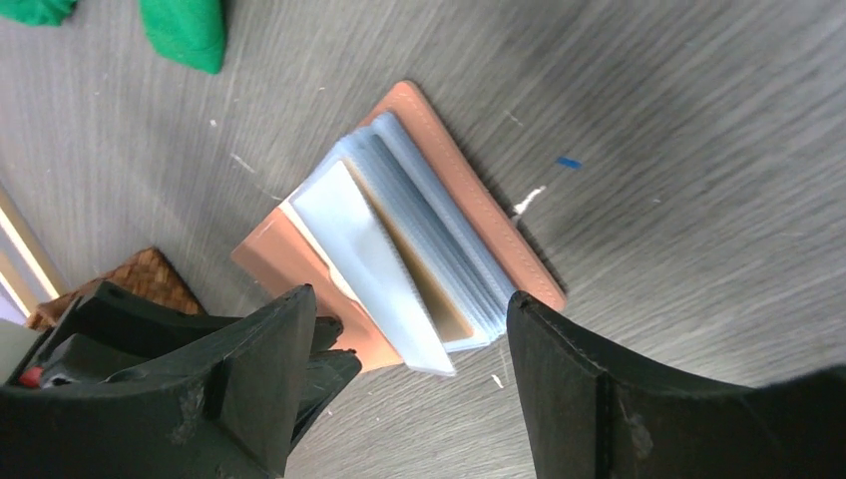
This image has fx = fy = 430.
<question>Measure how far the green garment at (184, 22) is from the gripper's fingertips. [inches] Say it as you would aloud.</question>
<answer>six inches</answer>
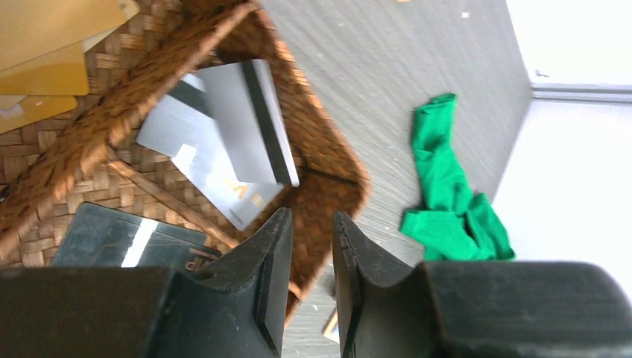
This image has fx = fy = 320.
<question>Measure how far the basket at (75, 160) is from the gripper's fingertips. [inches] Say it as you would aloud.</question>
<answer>four inches</answer>
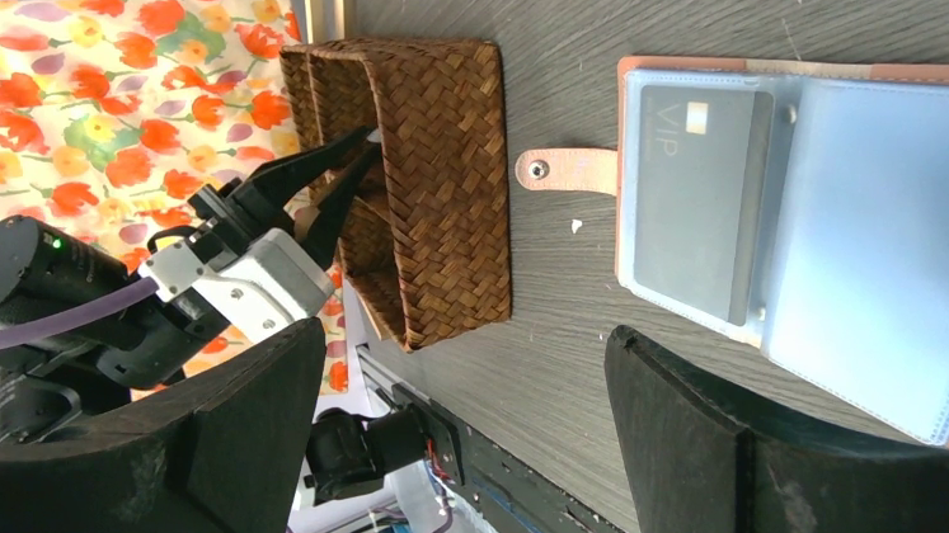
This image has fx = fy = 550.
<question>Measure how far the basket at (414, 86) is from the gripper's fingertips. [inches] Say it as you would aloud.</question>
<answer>seven inches</answer>
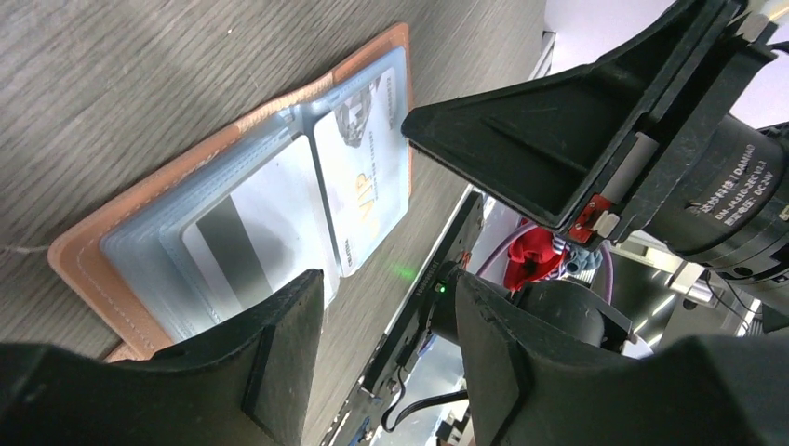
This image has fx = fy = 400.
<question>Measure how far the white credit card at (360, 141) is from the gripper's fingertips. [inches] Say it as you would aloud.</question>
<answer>two inches</answer>
